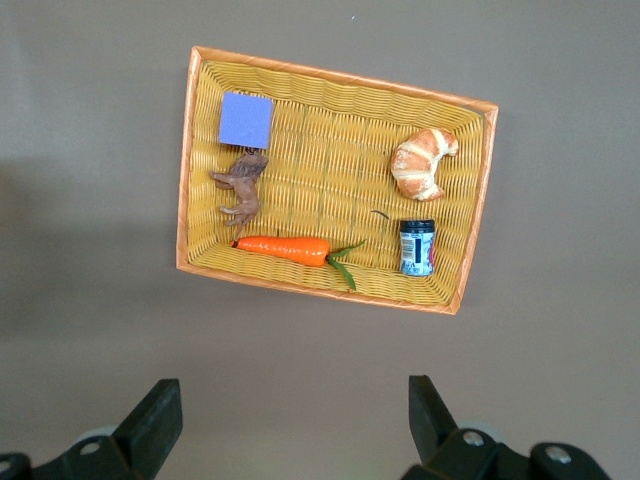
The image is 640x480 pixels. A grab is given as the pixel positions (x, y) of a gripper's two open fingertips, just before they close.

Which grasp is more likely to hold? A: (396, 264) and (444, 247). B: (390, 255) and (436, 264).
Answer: B

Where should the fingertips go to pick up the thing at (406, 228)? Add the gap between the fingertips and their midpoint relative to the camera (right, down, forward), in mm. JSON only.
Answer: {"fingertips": [[392, 246], [435, 244]], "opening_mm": 65, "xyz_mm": [135, 6, 572]}

